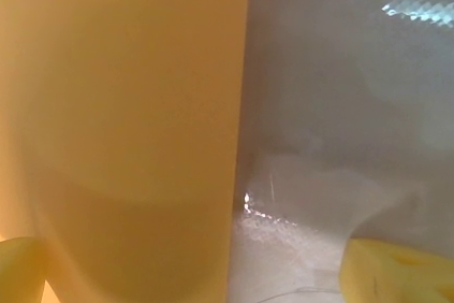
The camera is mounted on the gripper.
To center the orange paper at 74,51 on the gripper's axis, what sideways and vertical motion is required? 2.4 cm to the left / 4.5 cm up
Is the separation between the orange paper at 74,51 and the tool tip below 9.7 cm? Yes
